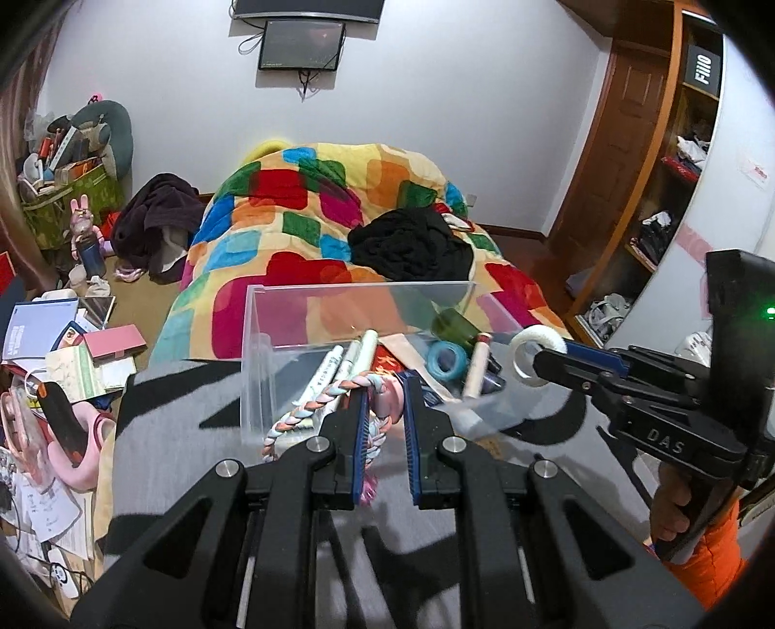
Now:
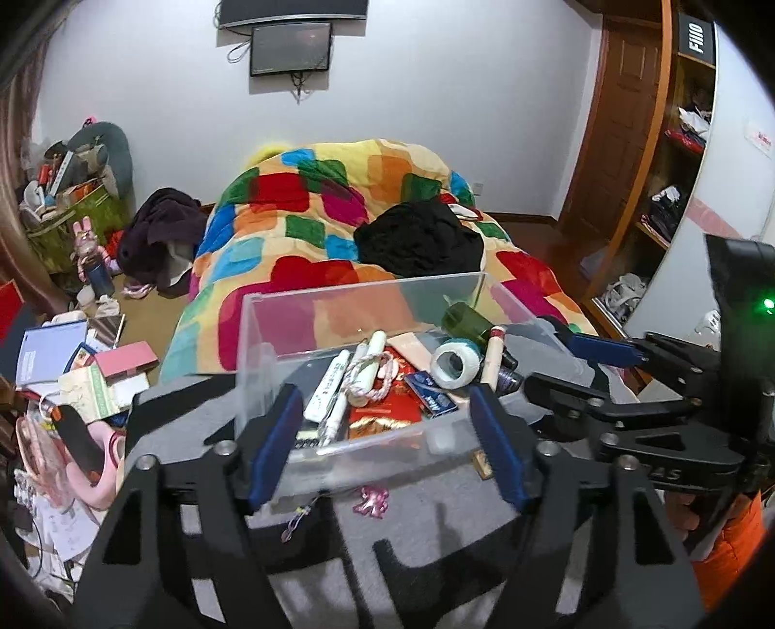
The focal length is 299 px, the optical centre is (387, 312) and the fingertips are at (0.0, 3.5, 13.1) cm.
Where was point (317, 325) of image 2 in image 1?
[310, 321]
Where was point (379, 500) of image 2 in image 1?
[368, 488]
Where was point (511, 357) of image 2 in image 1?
[496, 362]
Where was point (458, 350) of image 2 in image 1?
[446, 351]
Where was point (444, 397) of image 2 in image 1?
[432, 395]
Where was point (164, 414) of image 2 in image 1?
[159, 396]
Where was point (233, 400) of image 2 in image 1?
[231, 386]
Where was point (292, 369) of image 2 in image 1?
[287, 361]
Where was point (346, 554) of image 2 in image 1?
[335, 538]
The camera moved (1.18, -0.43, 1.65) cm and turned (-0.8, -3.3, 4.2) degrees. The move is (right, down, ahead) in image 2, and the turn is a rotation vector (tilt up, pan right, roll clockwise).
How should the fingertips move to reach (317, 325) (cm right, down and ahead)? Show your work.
In image 1: (310, 321)
Lens distortion: too large to triangulate
Estimated depth ≈ 28.2 cm
Right of the camera = (x − centre x) × depth / focal length = (317 − 387) × 28.2 / 299 = -6.6 cm
Down from the camera = (y − centre y) × depth / focal length = (325 − 312) × 28.2 / 299 = 1.2 cm
From the fingertips = (right, down, depth) − fingertips = (-6.6, 1.2, 28.2) − (0.0, 3.5, 13.1) = (-6.6, -2.3, 15.1) cm
Between the fingers? no
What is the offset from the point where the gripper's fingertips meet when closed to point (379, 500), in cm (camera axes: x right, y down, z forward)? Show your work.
In image 1: (368, 488)
Lens distortion: significant, but it mostly cancels in the depth
With the camera's turn undone = (368, 488) rotated by (0.8, 3.3, -4.2) degrees = (398, 483)
Disparity in x = 398 − 379 = 19 px
Pixels from centre = 398 − 387 = 11 px
Depth = (focal length × move right − pixels from centre × move ahead) / disparity = (299 × 1.18 − 11 × 1.65) / 19 = (352.82 − 18.15) / 19 = 334.67 / 19 = 17.6 cm
Right of the camera ≈ -0.6 cm
Down from the camera ≈ 13.0 cm
From the fingertips = (right, down, depth) − fingertips = (-0.6, 13.0, 17.6) − (0.0, 3.5, 13.1) = (-0.6, 9.5, 4.5) cm
Between the fingers? no
